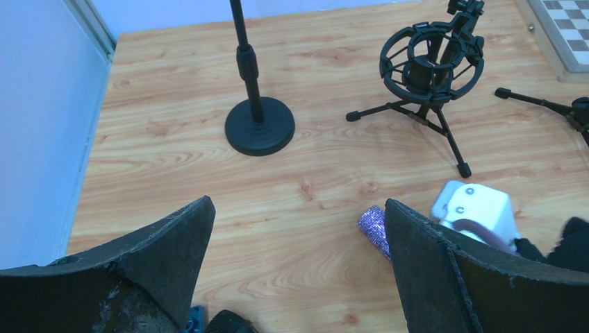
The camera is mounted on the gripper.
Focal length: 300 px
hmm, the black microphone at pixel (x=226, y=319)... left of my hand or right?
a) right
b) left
b

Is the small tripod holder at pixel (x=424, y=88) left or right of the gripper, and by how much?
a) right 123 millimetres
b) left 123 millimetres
a

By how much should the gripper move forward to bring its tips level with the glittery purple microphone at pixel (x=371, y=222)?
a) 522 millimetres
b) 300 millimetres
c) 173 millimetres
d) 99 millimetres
d

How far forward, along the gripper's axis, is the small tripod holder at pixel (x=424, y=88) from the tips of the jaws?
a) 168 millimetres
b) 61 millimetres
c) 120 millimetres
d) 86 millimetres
a

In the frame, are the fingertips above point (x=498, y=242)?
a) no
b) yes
b

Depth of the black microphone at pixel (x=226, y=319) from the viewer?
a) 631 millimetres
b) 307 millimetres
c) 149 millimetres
b

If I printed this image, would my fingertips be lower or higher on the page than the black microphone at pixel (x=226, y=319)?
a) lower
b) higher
b

